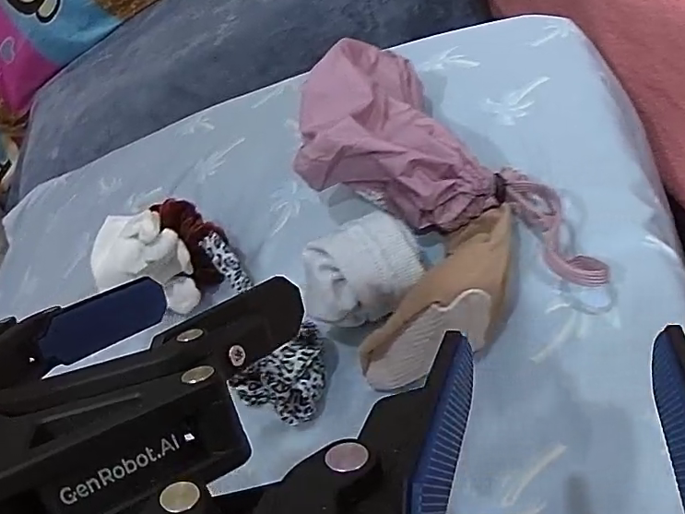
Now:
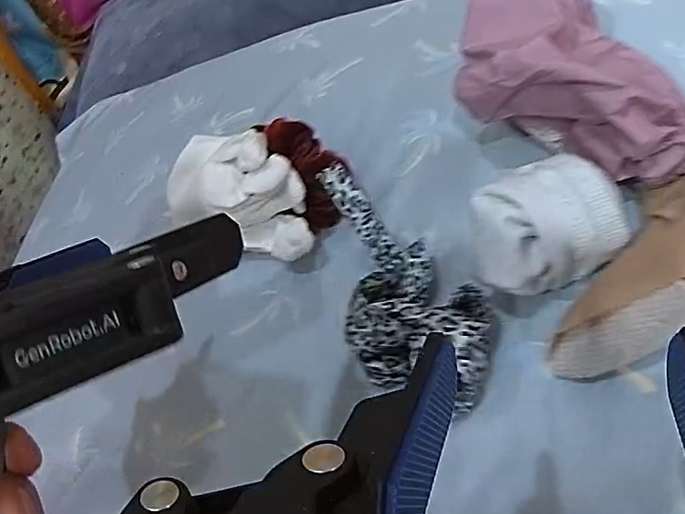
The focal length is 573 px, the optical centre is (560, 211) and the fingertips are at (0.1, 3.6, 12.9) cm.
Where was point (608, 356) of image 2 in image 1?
[404, 369]
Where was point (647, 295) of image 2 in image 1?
[415, 319]
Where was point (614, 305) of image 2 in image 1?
[397, 328]
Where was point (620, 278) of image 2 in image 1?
[406, 307]
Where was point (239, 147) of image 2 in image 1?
[139, 224]
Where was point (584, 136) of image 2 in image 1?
[394, 194]
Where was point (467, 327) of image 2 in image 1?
[302, 353]
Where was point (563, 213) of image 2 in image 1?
[364, 259]
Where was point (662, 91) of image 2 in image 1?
[446, 151]
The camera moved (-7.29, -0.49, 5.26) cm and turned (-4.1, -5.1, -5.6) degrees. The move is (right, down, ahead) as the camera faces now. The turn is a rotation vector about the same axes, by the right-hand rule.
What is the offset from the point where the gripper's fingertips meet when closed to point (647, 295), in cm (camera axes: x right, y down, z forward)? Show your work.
In image 1: (415, 319)
Lens distortion: small
Without the rotation = (415, 319) rotated by (4.1, 5.1, 5.6) degrees = (462, 264)
Shift in x = 462 - 647 = -185 px
Pixels from centre = 462 - 560 = -98 px
Depth = (focal length * move right - pixels from centre * move ahead) / shift = (573 * (-7.29) - (-98) * 5.26) / (-185) = (-4177.17 - (-515.48)) / (-185) = -3661.69 / (-185) = 19.8 cm
Right of the camera = (x - centre x) * depth / focal length = (647 - 560) * 19.8 / 573 = 3.0 cm
Down from the camera = (y - centre y) * depth / focal length = (295 - 211) * 19.8 / 573 = 2.9 cm
From the fingertips = (right, down, depth) - fingertips = (3.0, 2.9, 19.8) - (0.1, 3.6, 12.9) = (2.9, -0.7, 6.9) cm
Would the fingertips close on that exact spot? no
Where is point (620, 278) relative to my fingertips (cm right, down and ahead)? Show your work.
In image 1: (406, 307)
Lens distortion: small
Without the rotation = (406, 307) rotated by (4.1, 5.1, 5.6) degrees = (454, 251)
Shift in x = 454 - 620 = -166 px
Pixels from centre = 454 - 560 = -106 px
Depth = (focal length * move right - pixels from centre * move ahead) / shift = (573 * (-7.29) - (-106) * 5.26) / (-166) = (-4177.17 - (-557.56)) / (-166) = -3619.61 / (-166) = 21.8 cm
Right of the camera = (x - centre x) * depth / focal length = (620 - 560) * 21.8 / 573 = 2.3 cm
Down from the camera = (y - centre y) * depth / focal length = (278 - 211) * 21.8 / 573 = 2.5 cm
From the fingertips = (right, down, depth) - fingertips = (2.3, 2.5, 21.8) - (0.1, 3.6, 12.9) = (2.2, -1.1, 8.9) cm
Would the fingertips close on that exact spot? no
